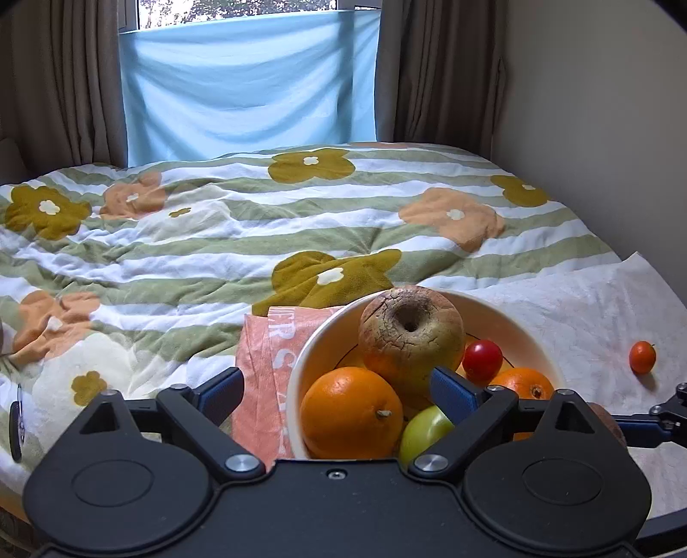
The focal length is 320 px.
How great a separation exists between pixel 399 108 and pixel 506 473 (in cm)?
148.2

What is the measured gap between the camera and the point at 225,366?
17.54 inches

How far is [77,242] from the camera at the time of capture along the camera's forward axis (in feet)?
2.125

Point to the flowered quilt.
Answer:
(214, 240)

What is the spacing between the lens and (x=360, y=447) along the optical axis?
157mm

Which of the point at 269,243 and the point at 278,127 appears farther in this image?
the point at 278,127

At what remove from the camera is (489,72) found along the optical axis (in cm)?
103.5

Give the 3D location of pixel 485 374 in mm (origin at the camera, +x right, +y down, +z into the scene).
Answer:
(110, 56, 214)

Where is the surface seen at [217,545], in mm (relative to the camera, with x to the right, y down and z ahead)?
(-20, 41, 39)

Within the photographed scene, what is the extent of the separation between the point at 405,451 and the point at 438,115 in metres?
1.468

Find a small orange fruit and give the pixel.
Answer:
(642, 356)

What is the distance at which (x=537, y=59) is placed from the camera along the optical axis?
799 millimetres

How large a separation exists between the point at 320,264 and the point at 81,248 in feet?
2.118

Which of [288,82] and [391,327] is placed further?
[288,82]

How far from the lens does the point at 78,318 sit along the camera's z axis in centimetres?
50.2

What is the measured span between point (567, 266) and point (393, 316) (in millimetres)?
666

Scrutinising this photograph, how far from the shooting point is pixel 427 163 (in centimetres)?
99.1

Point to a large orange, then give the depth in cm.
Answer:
(352, 412), 15.9 cm

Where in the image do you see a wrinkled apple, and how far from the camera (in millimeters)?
[412,335], 189 millimeters

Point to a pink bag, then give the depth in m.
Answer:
[266,356], 0.238 m

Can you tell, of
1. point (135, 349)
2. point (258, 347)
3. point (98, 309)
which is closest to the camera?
point (258, 347)

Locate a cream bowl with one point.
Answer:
[519, 340]

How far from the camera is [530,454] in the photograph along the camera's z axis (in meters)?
0.058
